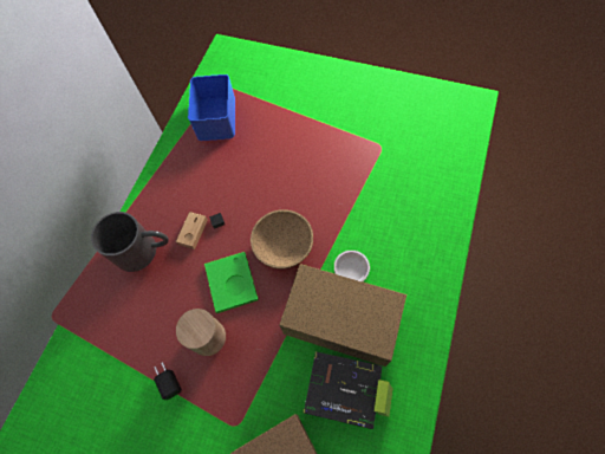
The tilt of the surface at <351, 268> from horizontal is 0°.
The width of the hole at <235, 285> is 37 mm.
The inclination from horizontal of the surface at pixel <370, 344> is 0°.
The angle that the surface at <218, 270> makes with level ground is 0°.
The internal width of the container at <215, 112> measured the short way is 76 mm.
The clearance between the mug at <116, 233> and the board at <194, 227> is 16 mm.
